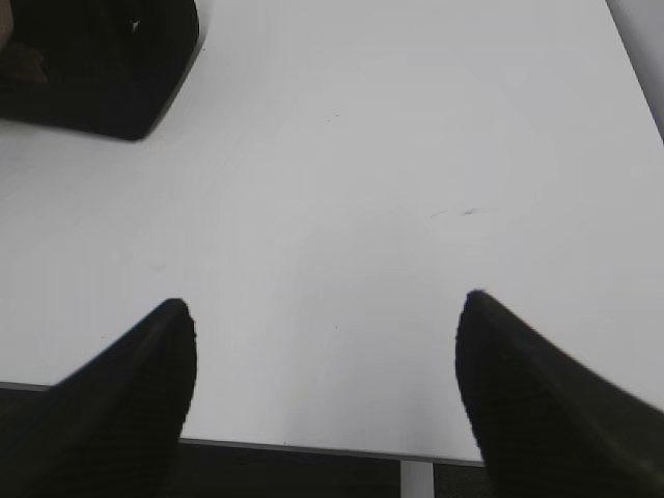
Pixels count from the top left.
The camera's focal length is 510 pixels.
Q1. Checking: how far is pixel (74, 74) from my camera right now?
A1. 41.2 cm.

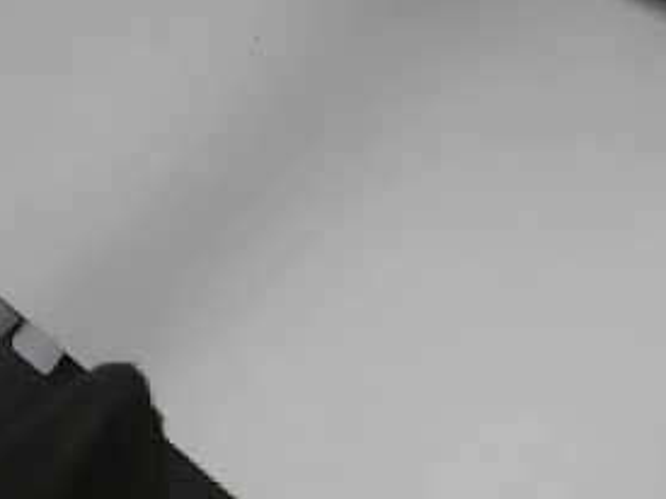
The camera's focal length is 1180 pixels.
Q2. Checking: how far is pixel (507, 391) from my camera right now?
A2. 37.7 cm.

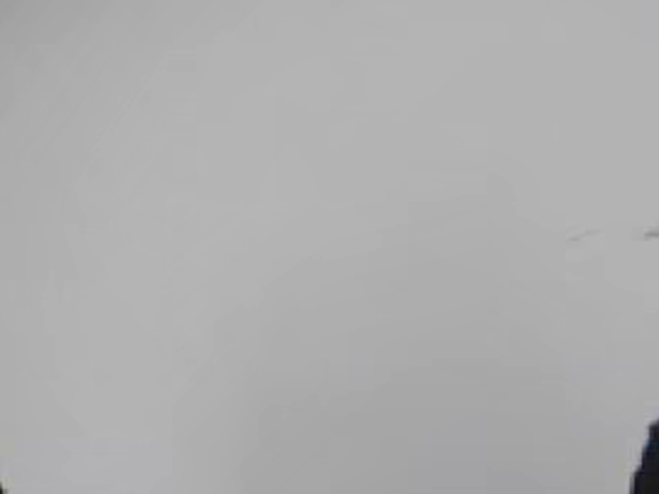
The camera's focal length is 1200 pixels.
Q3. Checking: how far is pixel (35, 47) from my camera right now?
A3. 45.4 cm.

